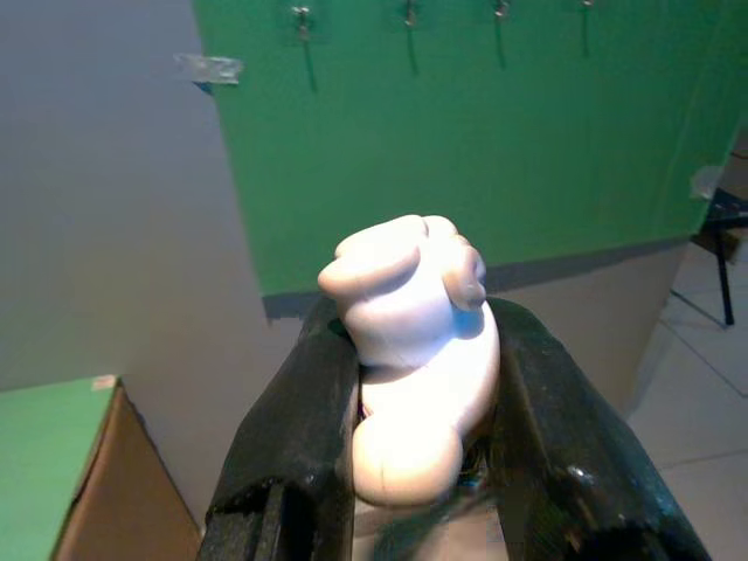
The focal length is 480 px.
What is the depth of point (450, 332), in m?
0.07
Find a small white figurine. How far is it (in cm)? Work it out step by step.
Position in the image: (403, 279)
Edge pixels: (392, 220), (441, 494)
Size in pixels = sqrt((441 - 392)**2 + (494 - 220)**2) = 278 px
True size ~ 4.3 cm
Depth = focal length * true size / size in pixels = 480 * 4.3 / 278 = 7.4 cm
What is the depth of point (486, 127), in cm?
46.1
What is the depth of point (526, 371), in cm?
6.8
